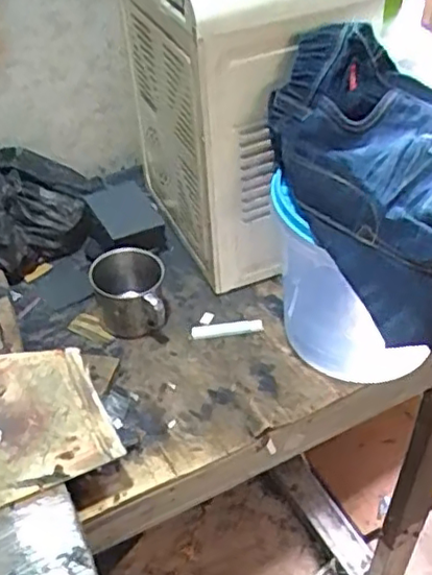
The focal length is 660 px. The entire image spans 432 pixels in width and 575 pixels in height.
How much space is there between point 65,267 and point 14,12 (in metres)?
0.35

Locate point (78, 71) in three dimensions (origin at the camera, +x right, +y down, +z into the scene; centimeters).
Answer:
(-20.6, -32.3, 100.5)

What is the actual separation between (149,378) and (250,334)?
128 mm

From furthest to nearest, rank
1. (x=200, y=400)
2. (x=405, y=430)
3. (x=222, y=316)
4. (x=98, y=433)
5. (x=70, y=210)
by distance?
1. (x=405, y=430)
2. (x=70, y=210)
3. (x=222, y=316)
4. (x=200, y=400)
5. (x=98, y=433)

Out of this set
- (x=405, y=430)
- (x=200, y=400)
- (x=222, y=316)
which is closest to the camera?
(x=200, y=400)

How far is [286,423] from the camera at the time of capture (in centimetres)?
68.8

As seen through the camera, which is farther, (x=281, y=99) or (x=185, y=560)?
(x=185, y=560)

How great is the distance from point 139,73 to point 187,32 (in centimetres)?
21.4

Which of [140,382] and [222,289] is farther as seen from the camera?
[222,289]

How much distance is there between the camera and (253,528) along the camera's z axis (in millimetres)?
1452

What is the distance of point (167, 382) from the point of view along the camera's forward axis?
73.0cm

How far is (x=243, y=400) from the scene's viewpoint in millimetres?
707

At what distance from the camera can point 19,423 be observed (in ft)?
2.05

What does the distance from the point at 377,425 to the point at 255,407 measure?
38.42 inches

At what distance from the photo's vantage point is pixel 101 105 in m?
1.04

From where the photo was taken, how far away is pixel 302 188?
61.8 cm

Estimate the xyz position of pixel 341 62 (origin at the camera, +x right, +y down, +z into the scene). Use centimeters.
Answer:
(11.6, -20.8, 62.4)

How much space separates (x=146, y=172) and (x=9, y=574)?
0.57 meters

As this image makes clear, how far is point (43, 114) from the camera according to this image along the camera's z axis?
0.98m

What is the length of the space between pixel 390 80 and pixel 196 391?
37.2 cm

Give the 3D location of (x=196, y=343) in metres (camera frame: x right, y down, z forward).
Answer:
(-0.022, 0.065, 0.767)

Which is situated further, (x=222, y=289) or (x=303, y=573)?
(x=303, y=573)

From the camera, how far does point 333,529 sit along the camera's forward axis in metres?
1.40
